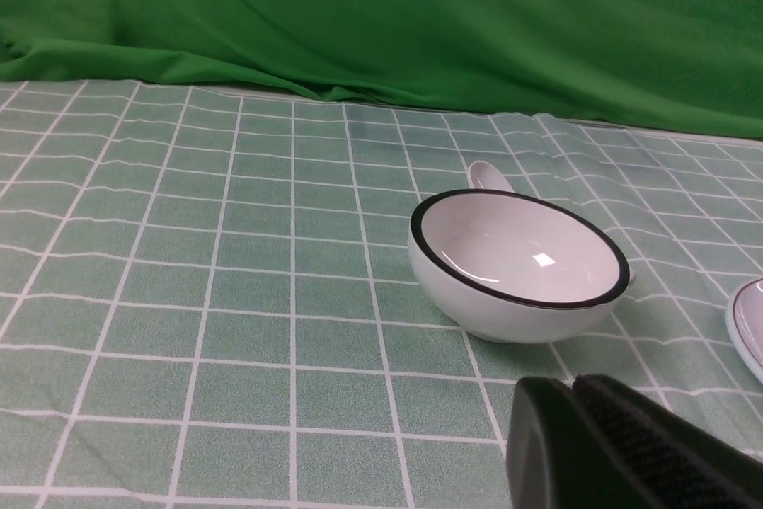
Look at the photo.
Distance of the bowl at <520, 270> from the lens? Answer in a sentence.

Looking through the camera, the bowl at <520, 270> is about 36.5 centimeters away.

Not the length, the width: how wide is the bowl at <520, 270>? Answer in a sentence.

The width across the bowl at <520, 270> works out to 11.1 centimeters.

